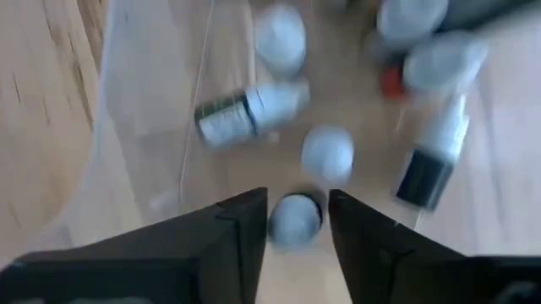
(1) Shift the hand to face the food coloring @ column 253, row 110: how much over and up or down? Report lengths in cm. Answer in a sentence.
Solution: The alignment correction needed for the food coloring @ column 253, row 110 in the gripper's own frame is 2.0 centimetres to the left and 3.3 centimetres up.
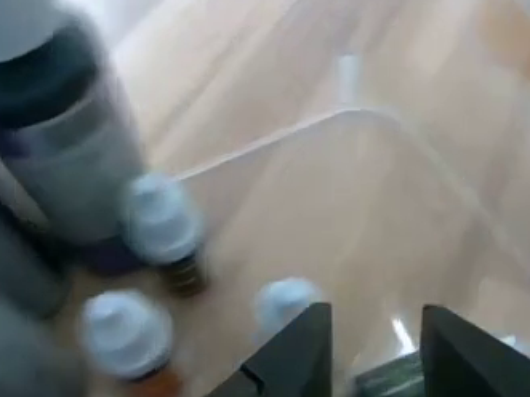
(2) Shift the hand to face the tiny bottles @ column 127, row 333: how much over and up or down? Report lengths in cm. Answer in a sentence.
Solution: The alignment correction needed for the tiny bottles @ column 127, row 333 in the gripper's own frame is 6.0 centimetres to the left and 0.7 centimetres down.
